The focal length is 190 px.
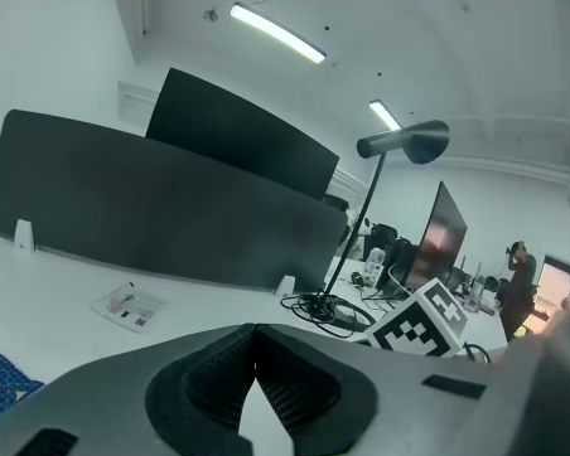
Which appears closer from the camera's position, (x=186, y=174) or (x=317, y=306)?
(x=186, y=174)

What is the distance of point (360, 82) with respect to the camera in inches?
105.44

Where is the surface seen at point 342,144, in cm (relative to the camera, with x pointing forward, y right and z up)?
(387.4, 125.4, 177.6)

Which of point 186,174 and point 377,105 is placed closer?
point 186,174

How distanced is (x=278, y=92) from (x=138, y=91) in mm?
2304

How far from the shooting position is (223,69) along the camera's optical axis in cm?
248.7

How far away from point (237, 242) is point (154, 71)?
3503mm

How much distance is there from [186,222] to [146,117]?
132.73 inches

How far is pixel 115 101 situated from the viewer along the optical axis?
1755mm

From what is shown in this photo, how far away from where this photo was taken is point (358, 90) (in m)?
2.852

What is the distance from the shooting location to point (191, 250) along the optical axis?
13.12 inches

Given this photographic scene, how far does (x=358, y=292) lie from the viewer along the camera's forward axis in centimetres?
72.2

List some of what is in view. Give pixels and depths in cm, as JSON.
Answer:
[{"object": "dark desk divider", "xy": [164, 212], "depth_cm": 29.2}, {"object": "white sachet", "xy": [129, 306], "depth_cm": 20.8}]

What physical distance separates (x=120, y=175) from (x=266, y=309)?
14.94 inches

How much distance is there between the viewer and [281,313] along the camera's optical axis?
0.389m

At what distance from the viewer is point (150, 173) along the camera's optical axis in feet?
0.868

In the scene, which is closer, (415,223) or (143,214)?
(143,214)

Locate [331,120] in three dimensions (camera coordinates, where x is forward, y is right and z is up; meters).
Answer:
(3.606, 0.986, 2.186)
